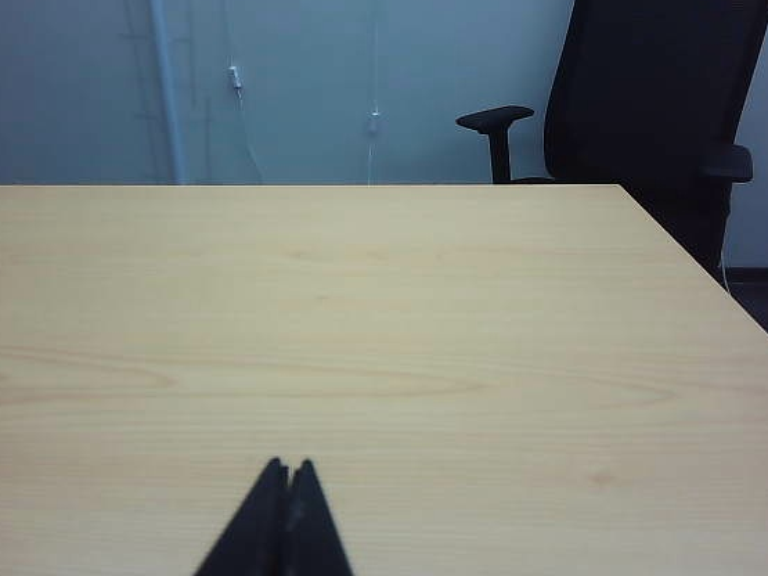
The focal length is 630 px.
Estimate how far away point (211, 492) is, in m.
0.317
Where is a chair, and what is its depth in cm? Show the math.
Location: (656, 65)
Edges: (559, 69), (745, 95)
Size in pixels = √((745 − 559)² + (95 − 69)²) = 188 px
Physical size ≈ 43.4 cm
Depth = focal length × physical size / size in pixels = 630 × 43.4 / 188 = 145.4 cm
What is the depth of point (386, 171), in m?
1.892
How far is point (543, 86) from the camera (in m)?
1.767
